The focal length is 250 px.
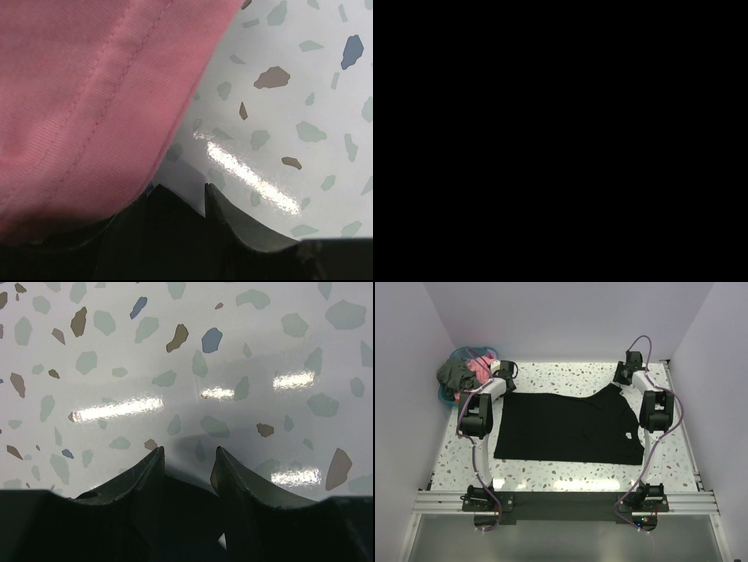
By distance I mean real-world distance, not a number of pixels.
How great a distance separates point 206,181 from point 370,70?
0.125 metres

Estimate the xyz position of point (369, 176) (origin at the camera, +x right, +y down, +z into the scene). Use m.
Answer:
(0.119, 0.024, 0.161)

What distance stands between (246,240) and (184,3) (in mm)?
63

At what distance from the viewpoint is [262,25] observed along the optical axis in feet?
0.499

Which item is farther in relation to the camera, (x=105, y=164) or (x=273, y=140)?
(x=273, y=140)

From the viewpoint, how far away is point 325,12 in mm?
154

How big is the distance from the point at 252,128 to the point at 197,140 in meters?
0.035

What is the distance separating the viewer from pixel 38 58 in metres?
0.052

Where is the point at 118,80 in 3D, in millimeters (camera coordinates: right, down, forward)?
(-16, -14, 60)

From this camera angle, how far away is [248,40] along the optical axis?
15.2 cm

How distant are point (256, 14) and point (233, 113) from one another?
0.198 feet

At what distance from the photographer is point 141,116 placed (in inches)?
2.51

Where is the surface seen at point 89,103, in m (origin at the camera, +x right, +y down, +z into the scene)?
(-0.022, -0.009, 0.059)

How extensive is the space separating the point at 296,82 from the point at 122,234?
0.132m

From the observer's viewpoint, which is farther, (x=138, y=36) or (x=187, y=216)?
(x=187, y=216)

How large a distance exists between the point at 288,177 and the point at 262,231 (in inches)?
3.51

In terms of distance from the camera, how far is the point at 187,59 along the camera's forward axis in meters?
0.065

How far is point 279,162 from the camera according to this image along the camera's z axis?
0.158m

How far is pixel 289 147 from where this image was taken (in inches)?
6.19

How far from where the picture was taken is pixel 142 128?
6.4 centimetres

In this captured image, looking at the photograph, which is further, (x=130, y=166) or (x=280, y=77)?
(x=280, y=77)
